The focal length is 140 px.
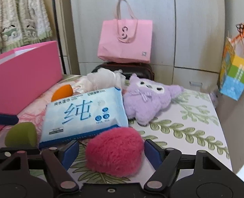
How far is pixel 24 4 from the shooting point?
75.8cm

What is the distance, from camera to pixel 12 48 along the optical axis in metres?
0.78

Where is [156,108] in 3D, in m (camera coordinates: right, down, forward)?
(0.051, 0.013, 0.213)

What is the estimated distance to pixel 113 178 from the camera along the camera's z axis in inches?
5.45

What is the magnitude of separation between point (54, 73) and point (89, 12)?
73.6 cm

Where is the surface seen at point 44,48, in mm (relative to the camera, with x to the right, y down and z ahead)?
(-177, -121, 293)

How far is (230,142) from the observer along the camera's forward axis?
56.5 cm

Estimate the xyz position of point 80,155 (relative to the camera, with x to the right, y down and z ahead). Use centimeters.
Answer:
(-5.0, 6.9, 16.6)

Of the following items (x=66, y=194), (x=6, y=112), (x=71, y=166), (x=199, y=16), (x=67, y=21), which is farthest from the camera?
(x=67, y=21)

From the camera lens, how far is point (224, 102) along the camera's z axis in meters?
0.75

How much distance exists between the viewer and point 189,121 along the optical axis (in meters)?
0.22

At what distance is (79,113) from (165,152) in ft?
0.42

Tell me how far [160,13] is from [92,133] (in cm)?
87.3

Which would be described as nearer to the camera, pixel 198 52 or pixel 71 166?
pixel 71 166

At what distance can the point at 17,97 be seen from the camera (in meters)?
0.24

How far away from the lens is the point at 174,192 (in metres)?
0.05

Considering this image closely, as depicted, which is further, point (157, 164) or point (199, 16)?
point (199, 16)

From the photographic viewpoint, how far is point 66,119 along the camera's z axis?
0.18 meters

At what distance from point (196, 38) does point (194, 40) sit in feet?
0.08

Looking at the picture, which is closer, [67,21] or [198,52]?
[198,52]

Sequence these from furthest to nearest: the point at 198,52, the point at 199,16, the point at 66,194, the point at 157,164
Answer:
1. the point at 198,52
2. the point at 199,16
3. the point at 157,164
4. the point at 66,194

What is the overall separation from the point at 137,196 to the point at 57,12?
4.383ft

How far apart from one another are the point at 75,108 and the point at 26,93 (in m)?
0.15
